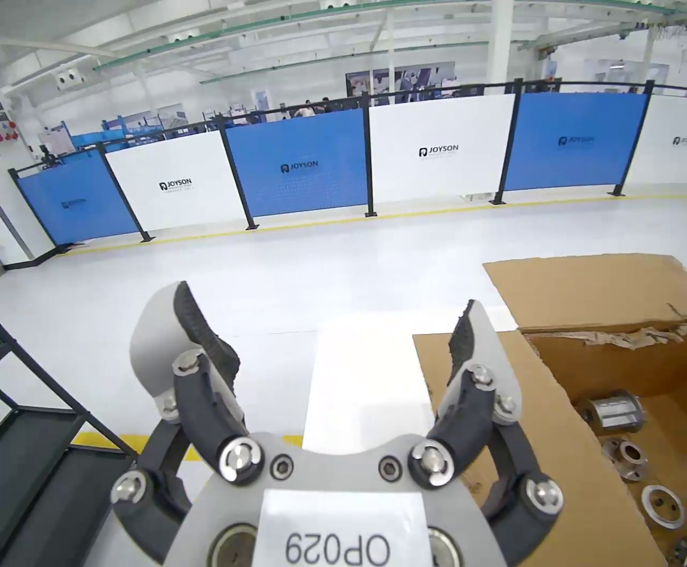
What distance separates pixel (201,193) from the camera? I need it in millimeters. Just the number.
2876
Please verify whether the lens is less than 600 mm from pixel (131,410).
no
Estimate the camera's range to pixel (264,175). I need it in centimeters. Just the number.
274.8
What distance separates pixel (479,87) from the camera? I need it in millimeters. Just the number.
2336
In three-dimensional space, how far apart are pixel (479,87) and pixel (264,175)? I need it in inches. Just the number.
90.4
